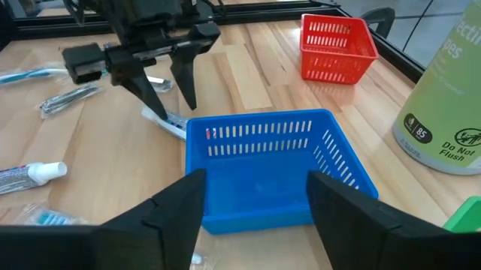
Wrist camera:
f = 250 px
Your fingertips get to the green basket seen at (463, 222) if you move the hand 6.7in right, 3.1in down and 2.5in forward.
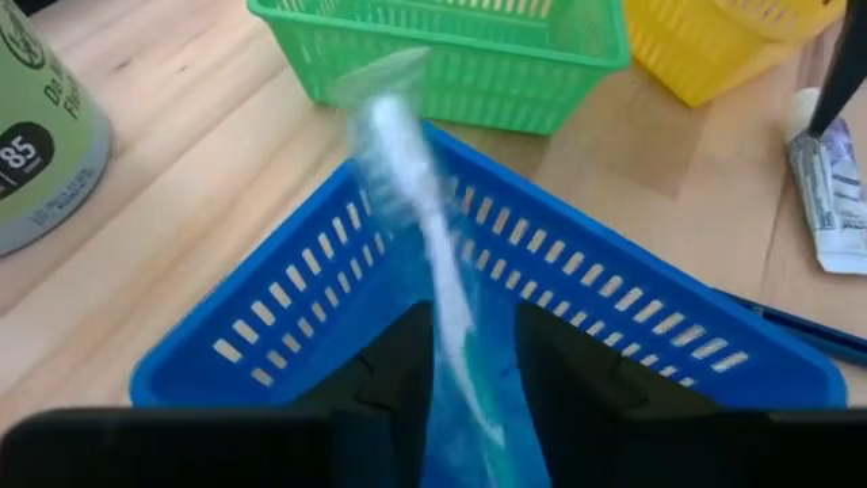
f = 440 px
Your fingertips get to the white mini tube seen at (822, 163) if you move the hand 7.3in right, 0.8in up and 4.9in forward.
